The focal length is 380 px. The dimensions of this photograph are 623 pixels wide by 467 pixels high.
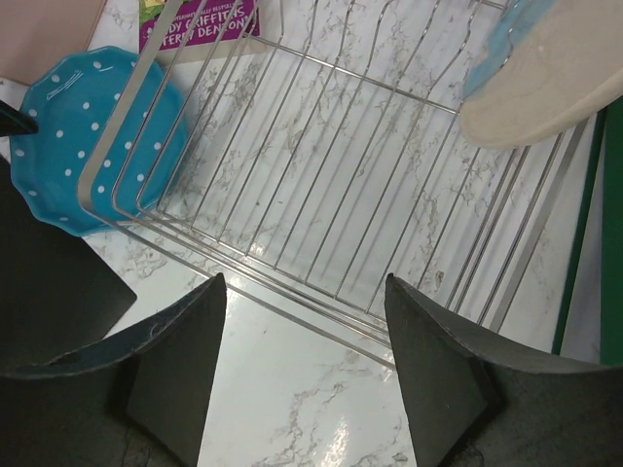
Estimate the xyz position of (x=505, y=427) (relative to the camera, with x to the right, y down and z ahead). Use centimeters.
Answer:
(3.2, 3.1, 6.1)

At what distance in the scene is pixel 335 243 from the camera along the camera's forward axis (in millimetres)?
362

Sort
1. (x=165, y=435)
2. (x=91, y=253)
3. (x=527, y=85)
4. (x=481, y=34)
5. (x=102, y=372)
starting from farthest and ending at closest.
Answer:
(x=91, y=253) → (x=481, y=34) → (x=527, y=85) → (x=165, y=435) → (x=102, y=372)

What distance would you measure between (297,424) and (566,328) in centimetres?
25.1

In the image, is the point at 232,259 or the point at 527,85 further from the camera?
the point at 232,259

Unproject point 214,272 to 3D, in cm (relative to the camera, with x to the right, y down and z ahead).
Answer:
(-9.4, 3.8, 37.5)

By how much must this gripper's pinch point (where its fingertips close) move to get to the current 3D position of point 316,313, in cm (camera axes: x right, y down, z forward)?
(0.9, 5.4, 20.9)

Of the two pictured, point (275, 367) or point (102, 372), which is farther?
point (275, 367)

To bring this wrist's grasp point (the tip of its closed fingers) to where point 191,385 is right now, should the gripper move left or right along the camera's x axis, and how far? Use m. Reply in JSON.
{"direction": "left", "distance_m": 0.031}

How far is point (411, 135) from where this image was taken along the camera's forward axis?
364 millimetres

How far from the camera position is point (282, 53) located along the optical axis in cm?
39.2

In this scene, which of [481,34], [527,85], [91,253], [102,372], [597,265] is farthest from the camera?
[91,253]

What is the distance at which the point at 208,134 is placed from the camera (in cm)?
39.3

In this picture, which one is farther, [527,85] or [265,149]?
[265,149]

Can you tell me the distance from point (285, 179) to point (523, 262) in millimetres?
231

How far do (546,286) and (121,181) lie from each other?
1.378 ft

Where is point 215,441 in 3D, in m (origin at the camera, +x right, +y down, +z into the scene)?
(-0.089, 0.195, 0.356)

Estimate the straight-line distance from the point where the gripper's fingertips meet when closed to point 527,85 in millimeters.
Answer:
208

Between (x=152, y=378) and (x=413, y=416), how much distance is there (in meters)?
0.075

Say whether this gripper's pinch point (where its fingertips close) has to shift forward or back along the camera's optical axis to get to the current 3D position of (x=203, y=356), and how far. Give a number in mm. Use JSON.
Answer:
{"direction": "back", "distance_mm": 31}

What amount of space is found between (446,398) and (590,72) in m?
0.206

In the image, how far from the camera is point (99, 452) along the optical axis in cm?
6.4

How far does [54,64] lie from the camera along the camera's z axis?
425 mm

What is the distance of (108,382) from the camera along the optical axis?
0.206 ft

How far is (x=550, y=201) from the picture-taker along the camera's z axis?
340mm

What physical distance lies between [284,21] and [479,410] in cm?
41.7

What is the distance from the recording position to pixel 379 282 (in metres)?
0.352
